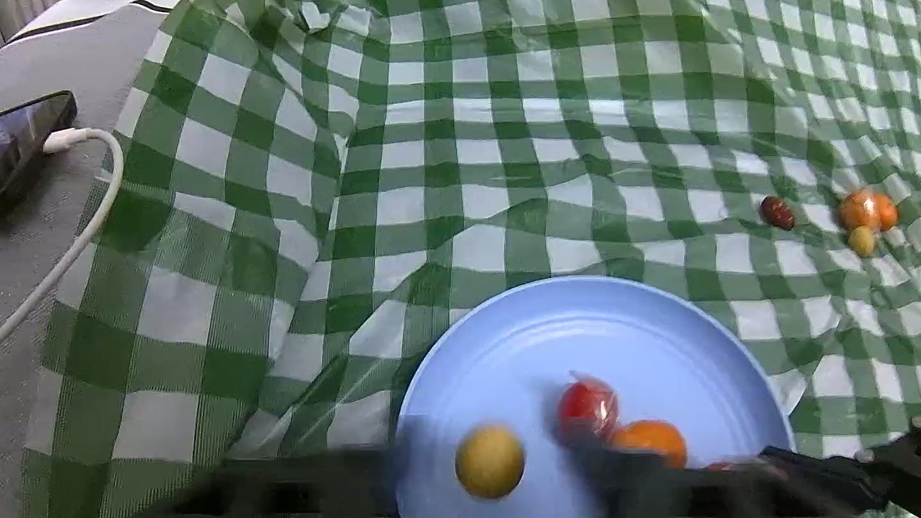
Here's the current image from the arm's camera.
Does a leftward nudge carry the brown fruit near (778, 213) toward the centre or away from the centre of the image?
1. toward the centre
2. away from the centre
1
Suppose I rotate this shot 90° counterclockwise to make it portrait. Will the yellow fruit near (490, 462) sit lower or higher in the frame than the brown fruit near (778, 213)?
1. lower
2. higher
1
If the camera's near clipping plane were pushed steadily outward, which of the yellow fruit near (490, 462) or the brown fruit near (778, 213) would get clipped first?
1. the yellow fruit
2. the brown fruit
1
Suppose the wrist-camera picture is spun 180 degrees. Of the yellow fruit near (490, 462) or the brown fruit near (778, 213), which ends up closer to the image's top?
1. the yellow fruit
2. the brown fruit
1
